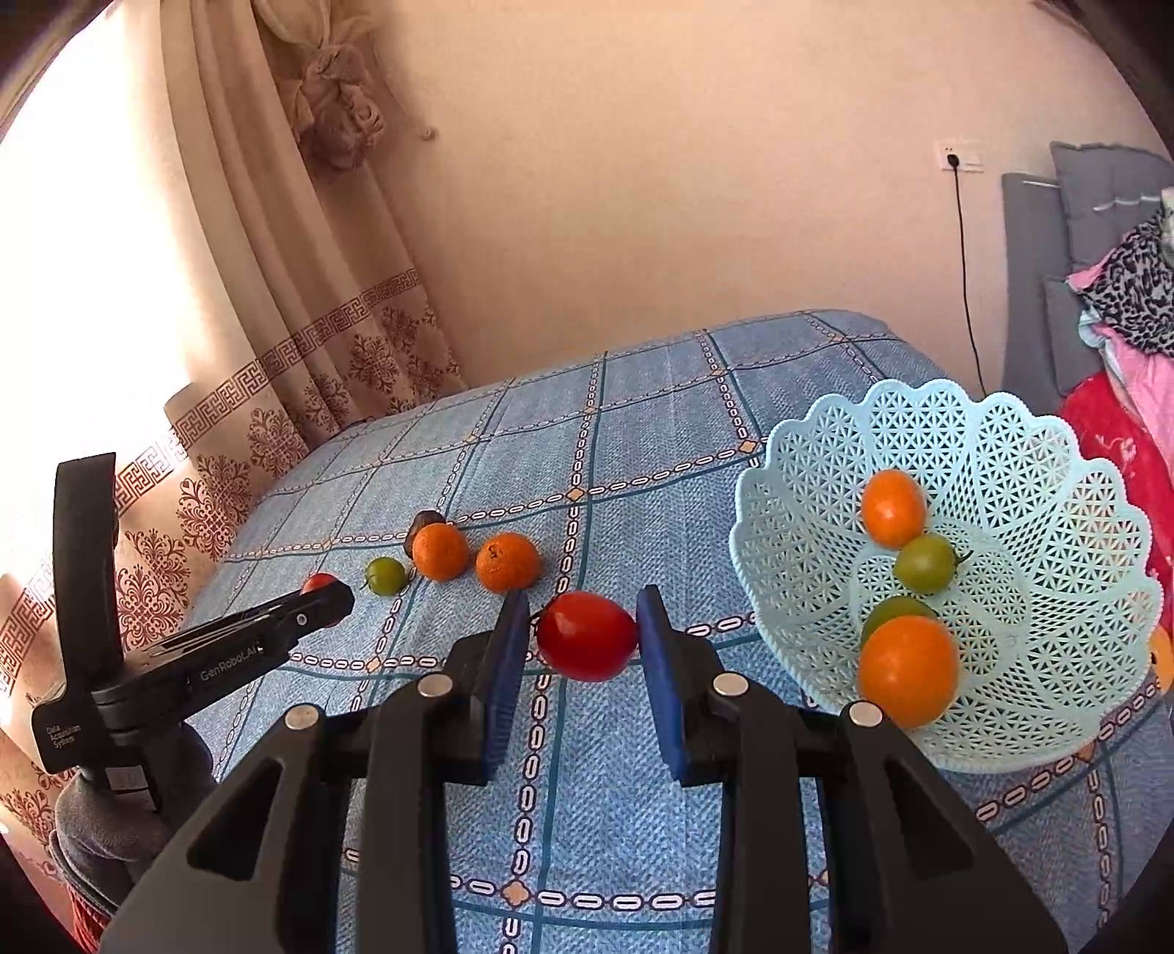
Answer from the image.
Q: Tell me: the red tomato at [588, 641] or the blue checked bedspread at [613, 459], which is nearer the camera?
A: red tomato
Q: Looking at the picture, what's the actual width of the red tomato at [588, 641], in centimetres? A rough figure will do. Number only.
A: 3
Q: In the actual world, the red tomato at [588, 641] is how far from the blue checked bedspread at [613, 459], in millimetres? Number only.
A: 242
